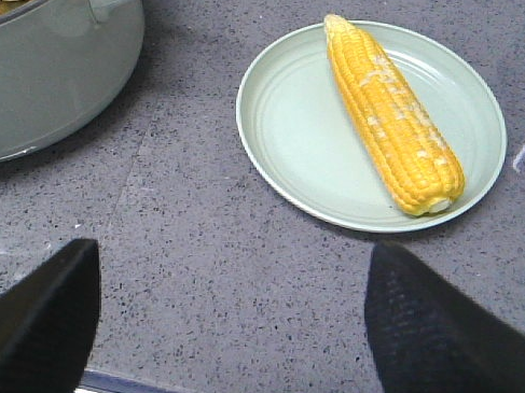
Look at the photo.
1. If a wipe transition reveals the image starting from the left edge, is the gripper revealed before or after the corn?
Before.
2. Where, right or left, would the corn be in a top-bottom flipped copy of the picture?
Right.
